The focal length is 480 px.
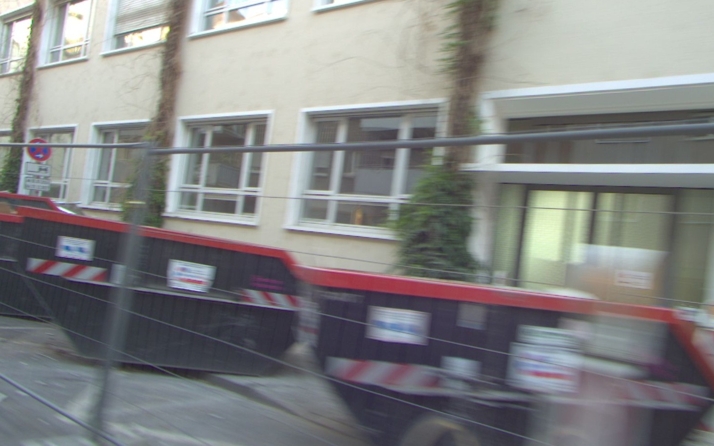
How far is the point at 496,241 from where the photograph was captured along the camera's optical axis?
7.30 metres

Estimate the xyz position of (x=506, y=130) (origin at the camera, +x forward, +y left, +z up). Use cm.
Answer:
(170, -53, 31)

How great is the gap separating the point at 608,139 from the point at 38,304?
332 inches

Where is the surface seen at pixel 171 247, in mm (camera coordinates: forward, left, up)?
(5466, 2040, -263)

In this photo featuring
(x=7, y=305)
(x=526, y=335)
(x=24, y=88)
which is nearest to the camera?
(x=526, y=335)

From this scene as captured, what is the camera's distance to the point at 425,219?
6719 millimetres

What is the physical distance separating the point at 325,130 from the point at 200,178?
290cm

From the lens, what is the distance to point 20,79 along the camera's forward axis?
1614 centimetres

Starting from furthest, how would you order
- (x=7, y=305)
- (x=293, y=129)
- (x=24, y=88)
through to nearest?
(x=24, y=88)
(x=293, y=129)
(x=7, y=305)

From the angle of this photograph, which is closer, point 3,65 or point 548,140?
point 548,140

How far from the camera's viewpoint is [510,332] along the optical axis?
10.9 feet

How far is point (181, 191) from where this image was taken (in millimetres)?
11117

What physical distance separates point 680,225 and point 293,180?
20.1ft

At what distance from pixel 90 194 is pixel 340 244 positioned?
8530mm

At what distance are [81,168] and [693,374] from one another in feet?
46.3

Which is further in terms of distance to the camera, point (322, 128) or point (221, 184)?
point (221, 184)

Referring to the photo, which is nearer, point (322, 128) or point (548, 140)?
point (548, 140)

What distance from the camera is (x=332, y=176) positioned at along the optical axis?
10.6 m

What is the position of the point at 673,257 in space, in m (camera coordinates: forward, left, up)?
(5.73, -3.92, -0.41)

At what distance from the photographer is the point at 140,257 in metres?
3.11

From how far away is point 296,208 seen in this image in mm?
9001

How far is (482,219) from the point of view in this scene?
643cm

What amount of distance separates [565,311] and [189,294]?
400 cm
